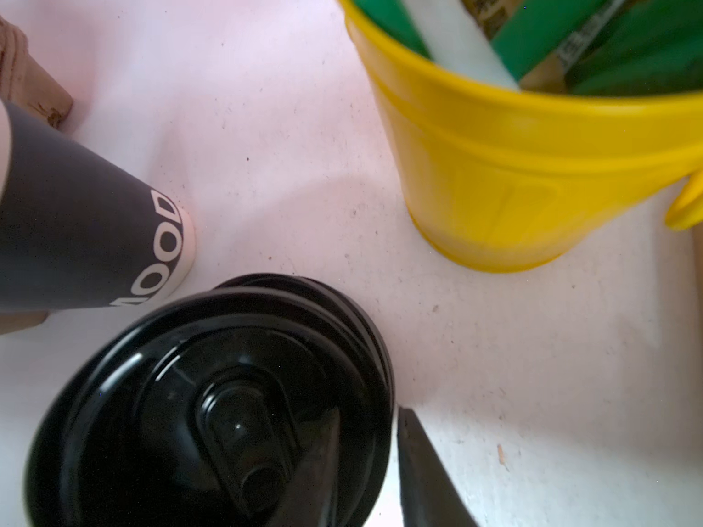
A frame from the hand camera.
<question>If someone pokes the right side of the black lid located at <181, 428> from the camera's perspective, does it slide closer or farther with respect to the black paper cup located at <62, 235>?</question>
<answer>closer</answer>
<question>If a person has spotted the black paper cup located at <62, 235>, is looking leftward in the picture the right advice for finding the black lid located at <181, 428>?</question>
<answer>no</answer>
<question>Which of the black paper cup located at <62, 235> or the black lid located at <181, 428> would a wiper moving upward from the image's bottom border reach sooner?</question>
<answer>the black lid</answer>
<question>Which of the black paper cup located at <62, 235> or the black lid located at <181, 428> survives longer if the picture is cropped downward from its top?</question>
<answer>the black lid</answer>
